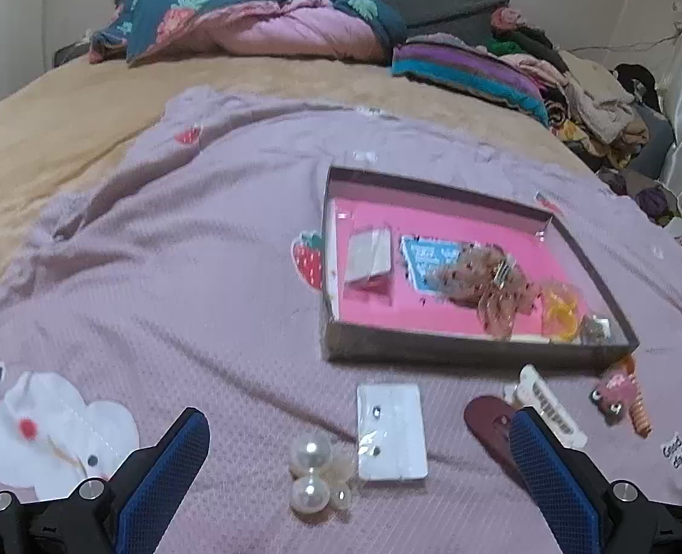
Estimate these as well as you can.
[request] What's the length of the vector from the brown dotted bow located at column 484, row 284 to the white earring card located at column 394, row 434? A rough figure will do.
[reply] ~0.16 m.
[request] Range to the lilac blanket located at column 213, row 290? A rough figure will do.
[reply] ~0.28 m.
[request] Which would the camera see as farther away: the pearl hair clip located at column 314, row 470 or the white earring card located at column 394, row 434?
[reply] The white earring card.
[request] How far does the camera sit from the blue card located at column 427, row 260? A rough figure will do.
[reply] ~0.35 m.
[request] From where this photo was taken, how far away is the grey packet located at column 370, row 257? A rough figure will do.
[reply] ~0.31 m.
[request] What depth would a depth sensor at the camera report for the shallow tray located at column 478, row 347? A rough figure will do.
[reply] ~0.25 m.
[request] So how far away from us is the brown dotted bow located at column 484, row 284 in this picture? A rough figure will do.
[reply] ~0.31 m.
